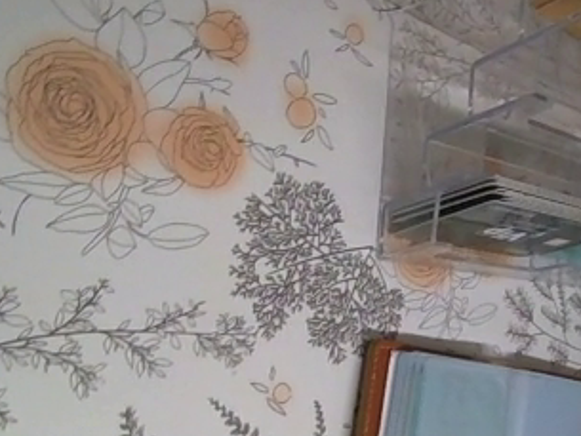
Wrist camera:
<question>How far does pixel (256, 98) lie from the point of view of this shot?</question>
<answer>0.269 metres</answer>
<question>depth check: pixel (467, 84) beyond pixel (456, 210)? Return a boolean.</question>
<answer>true</answer>
<question>Give the depth of pixel (94, 94) relative to the camera.</question>
<answer>0.237 metres</answer>
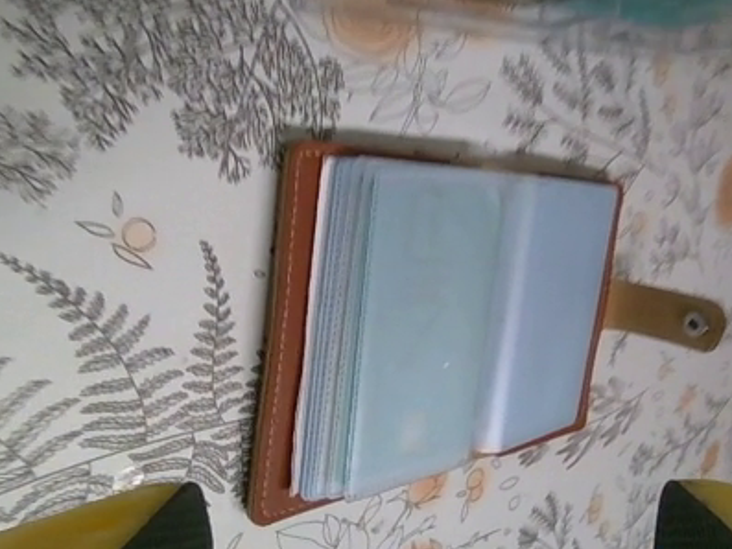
<question>How far does pixel (417, 105) lie from the point of view of this shot?</question>
<answer>0.210 metres</answer>
<question>depth check: pixel (570, 336) beyond pixel (707, 507)? Return a boolean.</question>
<answer>true</answer>
<question>Give the depth of pixel (117, 157) relative to the camera.</question>
<answer>0.157 metres</answer>
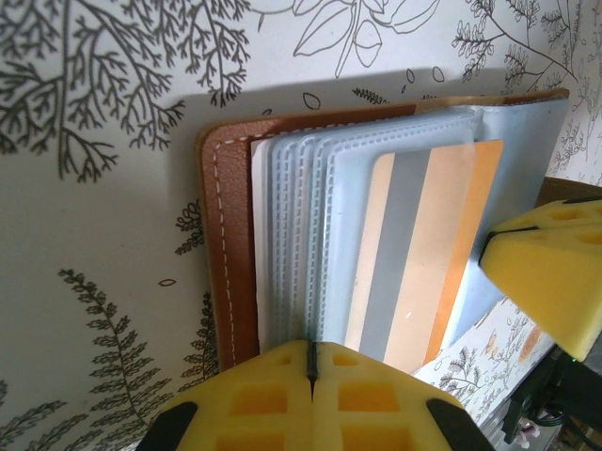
<question>How far does pixel (485, 392) lie from the point of view of this shot?</question>
<answer>0.271 metres</answer>
<question>depth check: pixel (582, 256) beyond pixel (314, 69)? Return a boolean.</question>
<answer>true</answer>
<question>Give the depth of pixel (467, 101) relative to the camera.</question>
<answer>0.116 metres</answer>
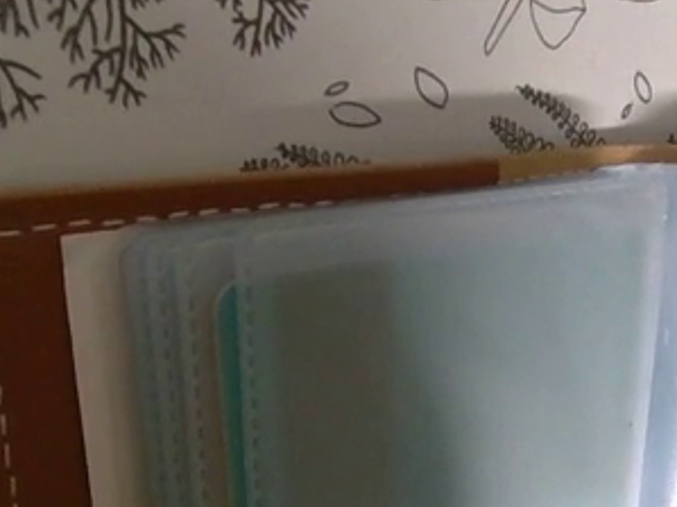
<question>How far does pixel (352, 155) lie from the point of view of this shot?</question>
<answer>0.098 metres</answer>
<question>Give the depth of pixel (426, 1) relative to the camera.</question>
<answer>0.099 metres</answer>
